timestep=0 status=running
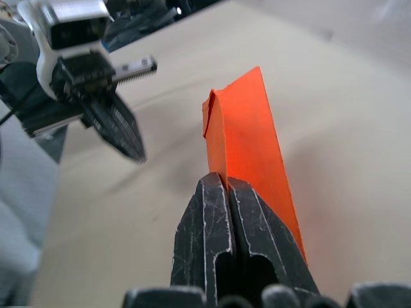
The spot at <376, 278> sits 13.8 centimeters from the camera.
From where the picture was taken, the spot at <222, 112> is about 11.5 centimeters away.
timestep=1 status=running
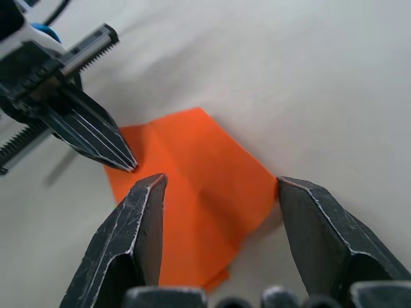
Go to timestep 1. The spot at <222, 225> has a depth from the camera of 10.0 centimeters.
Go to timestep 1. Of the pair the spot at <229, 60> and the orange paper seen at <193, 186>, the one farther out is the spot at <229, 60>.
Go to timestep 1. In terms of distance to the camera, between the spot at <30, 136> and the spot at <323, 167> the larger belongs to the spot at <30, 136>.
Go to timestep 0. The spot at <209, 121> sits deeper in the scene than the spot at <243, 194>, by 5.4 centimeters.
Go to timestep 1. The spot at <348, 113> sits 10.7 centimeters from the camera.
